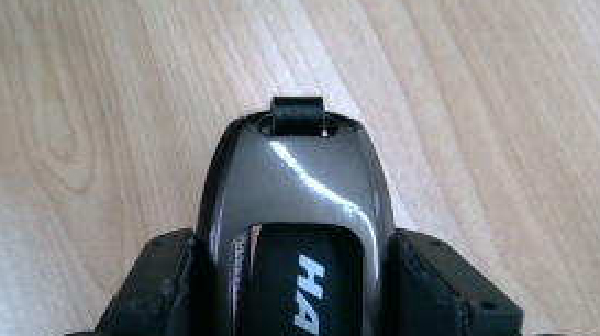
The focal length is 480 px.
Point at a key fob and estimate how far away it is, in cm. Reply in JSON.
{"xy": [295, 229], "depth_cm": 8.2}
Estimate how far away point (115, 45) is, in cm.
17.3
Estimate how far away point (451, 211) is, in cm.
15.8
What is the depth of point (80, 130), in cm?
16.8
